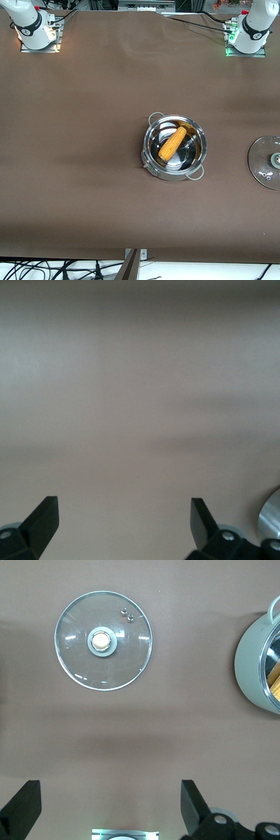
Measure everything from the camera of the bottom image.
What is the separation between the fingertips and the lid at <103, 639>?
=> 41.4 centimetres.
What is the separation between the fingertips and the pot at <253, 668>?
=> 43.8 centimetres.
